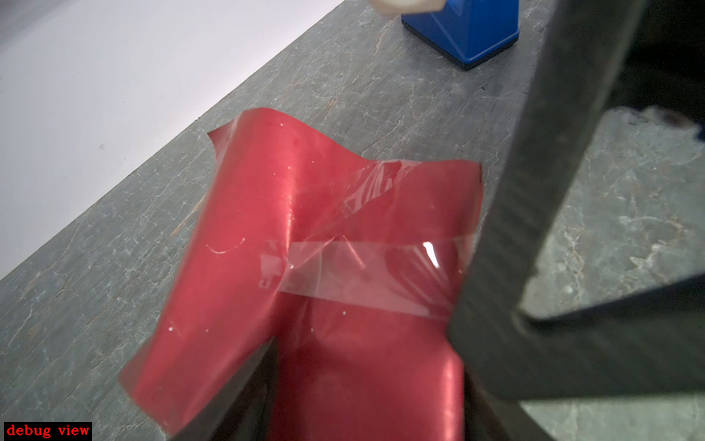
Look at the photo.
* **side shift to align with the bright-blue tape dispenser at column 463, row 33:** Right by 11 centimetres
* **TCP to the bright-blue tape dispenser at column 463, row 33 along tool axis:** 23 centimetres
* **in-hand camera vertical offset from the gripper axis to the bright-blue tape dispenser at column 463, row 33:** Up by 13 centimetres
